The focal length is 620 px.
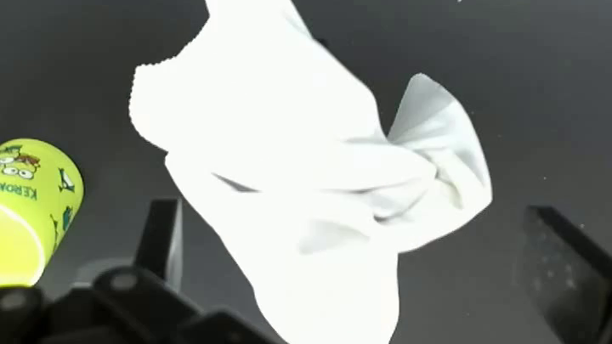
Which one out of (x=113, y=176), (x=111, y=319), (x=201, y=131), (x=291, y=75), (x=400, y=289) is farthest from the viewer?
(x=400, y=289)

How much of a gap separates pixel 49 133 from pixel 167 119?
0.929 feet

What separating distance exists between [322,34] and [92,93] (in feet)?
0.604

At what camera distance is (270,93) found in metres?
0.221

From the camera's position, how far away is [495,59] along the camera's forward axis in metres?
0.462

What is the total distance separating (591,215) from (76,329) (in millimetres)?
497

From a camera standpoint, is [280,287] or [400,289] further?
[400,289]

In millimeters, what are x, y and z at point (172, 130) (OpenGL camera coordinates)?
(-55, 17, -250)

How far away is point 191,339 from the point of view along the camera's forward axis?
91 mm

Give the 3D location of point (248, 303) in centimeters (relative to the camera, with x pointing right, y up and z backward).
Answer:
(-5.4, -12.1, -57.7)

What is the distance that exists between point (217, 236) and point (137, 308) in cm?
43.9

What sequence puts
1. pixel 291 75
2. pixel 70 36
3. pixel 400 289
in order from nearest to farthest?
pixel 291 75
pixel 70 36
pixel 400 289

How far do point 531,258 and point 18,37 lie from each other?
0.415m

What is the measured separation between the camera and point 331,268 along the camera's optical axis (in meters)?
0.237

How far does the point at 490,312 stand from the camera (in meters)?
0.579

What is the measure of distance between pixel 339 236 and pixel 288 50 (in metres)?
0.069

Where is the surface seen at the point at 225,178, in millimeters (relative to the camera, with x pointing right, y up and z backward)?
(-32, -3, -242)

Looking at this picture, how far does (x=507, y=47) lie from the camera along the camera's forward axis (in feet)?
1.500

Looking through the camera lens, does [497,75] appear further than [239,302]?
No

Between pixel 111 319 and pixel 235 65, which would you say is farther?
pixel 235 65

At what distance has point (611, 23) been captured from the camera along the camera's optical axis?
45.0 cm

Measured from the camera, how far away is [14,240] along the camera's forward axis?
0.443m

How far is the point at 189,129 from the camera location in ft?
0.799
